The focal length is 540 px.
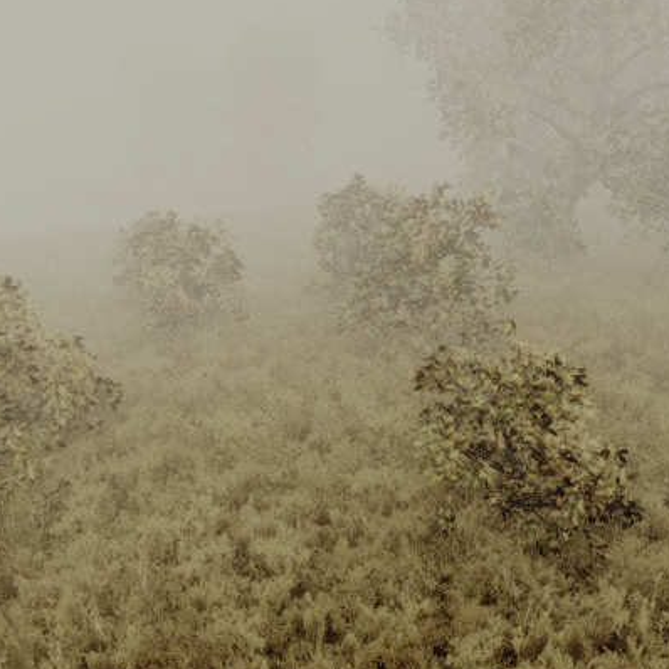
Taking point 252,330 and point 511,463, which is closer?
point 511,463

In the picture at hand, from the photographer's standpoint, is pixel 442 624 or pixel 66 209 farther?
pixel 66 209

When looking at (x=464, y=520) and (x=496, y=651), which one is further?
(x=464, y=520)

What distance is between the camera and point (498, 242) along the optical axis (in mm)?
19262

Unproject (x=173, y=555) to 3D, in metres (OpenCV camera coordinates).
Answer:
(-1.73, 2.39, 5.50)

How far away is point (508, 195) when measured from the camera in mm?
17281

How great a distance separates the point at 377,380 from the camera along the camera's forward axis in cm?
864

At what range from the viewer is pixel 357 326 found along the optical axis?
11787 mm

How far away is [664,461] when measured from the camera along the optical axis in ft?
21.1

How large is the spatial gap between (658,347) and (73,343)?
32.1 feet

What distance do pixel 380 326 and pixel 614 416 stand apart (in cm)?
444

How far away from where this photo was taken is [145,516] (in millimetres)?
5441

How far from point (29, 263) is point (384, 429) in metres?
17.1

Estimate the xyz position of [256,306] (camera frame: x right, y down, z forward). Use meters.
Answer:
(-2.02, -0.65, 13.85)

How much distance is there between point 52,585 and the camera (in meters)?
4.38

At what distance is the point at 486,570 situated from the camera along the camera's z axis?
4.75 meters

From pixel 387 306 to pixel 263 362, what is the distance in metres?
2.81

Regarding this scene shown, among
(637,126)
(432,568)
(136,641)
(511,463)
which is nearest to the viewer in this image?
(136,641)

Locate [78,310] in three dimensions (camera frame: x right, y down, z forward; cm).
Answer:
(-635, -55, 1319)

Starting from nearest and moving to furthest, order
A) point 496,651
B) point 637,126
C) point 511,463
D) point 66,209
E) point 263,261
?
point 496,651, point 511,463, point 263,261, point 637,126, point 66,209
